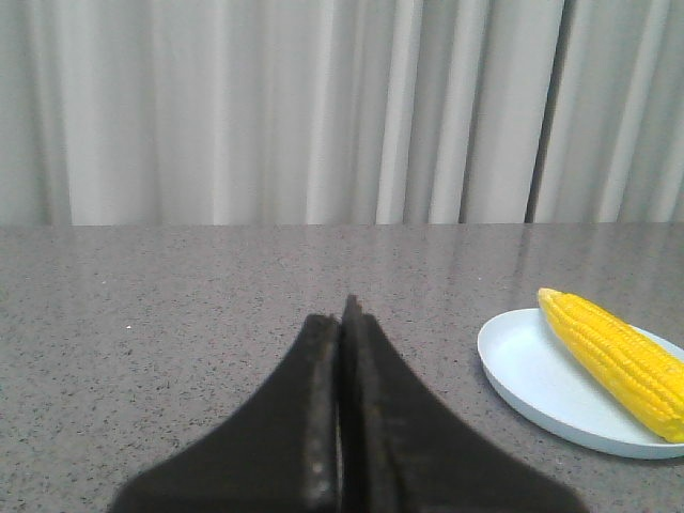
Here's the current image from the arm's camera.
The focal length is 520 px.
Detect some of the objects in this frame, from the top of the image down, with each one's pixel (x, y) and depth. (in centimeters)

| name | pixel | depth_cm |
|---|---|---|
| white plate | [524, 361] | 44.9 |
| yellow corn cob | [648, 381] | 36.9 |

